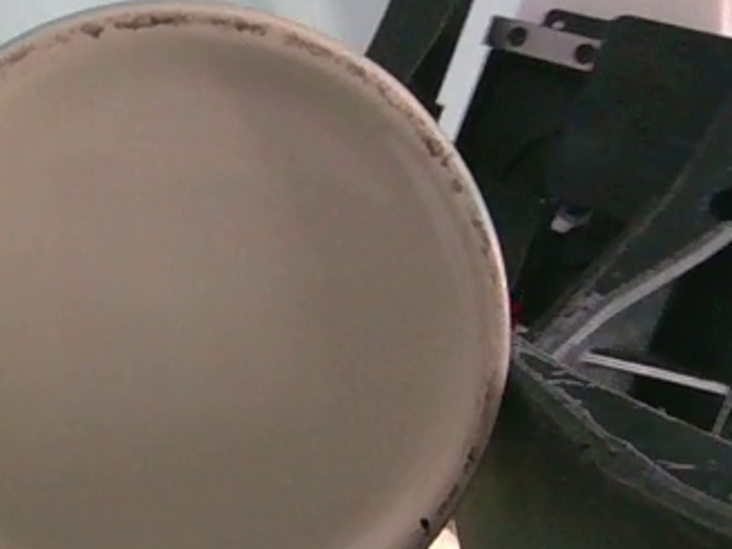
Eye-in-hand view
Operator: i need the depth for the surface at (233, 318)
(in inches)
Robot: 4.1 inches
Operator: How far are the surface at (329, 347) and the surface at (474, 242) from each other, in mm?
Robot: 19 millimeters
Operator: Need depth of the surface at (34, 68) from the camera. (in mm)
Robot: 93 millimeters
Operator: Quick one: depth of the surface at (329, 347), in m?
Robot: 0.106 meters
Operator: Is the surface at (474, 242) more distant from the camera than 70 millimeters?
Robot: yes
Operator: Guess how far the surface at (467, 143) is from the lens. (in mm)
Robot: 278 millimeters
